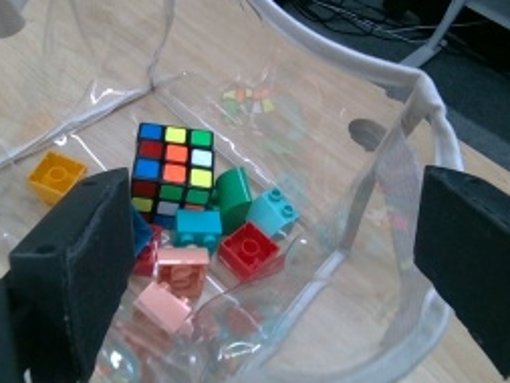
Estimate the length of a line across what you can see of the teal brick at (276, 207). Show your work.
Physical span ≈ 3.4 cm
Endpoints: (260, 229), (286, 195)
Span in pixels = √((286 - 260)² + (229 - 195)²) = 43 px
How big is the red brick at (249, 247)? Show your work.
Physical span ≈ 3.6 cm
Endpoints: (229, 268), (264, 233)
Span in pixels = √((264 - 229)² + (268 - 233)²) = 49 px
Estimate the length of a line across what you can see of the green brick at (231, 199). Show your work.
Physical span ≈ 4.8 cm
Endpoints: (231, 170), (231, 232)
Span in pixels = 232 - 170 = 62 px
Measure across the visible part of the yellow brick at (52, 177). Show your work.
Physical span ≈ 3.5 cm
Endpoints: (37, 193), (71, 159)
Span in pixels = √((71 - 37)² + (193 - 159)²) = 48 px
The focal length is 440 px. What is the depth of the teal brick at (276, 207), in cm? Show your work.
Depth = focal length · physical span / span in pixels = 440 · 3.4 / 43 = 34.8 cm
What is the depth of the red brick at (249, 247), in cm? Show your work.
Depth = focal length · physical span / span in pixels = 440 · 3.6 / 49 = 32.3 cm
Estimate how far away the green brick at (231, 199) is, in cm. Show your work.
Depth = focal length · physical span / span in pixels = 440 · 4.8 / 62 = 34.1 cm
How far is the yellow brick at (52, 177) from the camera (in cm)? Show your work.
Depth = focal length · physical span / span in pixels = 440 · 3.5 / 48 = 32.1 cm
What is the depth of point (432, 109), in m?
0.176
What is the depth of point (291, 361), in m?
0.291
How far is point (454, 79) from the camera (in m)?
1.828
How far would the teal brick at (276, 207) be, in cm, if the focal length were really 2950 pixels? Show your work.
Depth = focal length · physical span / span in pixels = 2950 · 3.4 / 43 = 233.3 cm
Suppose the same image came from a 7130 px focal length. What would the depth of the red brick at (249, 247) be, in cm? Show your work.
Depth = focal length · physical span / span in pixels = 7130 · 3.6 / 49 = 523.8 cm
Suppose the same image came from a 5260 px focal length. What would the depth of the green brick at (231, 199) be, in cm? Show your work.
Depth = focal length · physical span / span in pixels = 5260 · 4.8 / 62 = 407.2 cm
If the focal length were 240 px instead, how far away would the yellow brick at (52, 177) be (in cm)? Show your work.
Depth = focal length · physical span / span in pixels = 240 · 3.5 / 48 = 17.5 cm
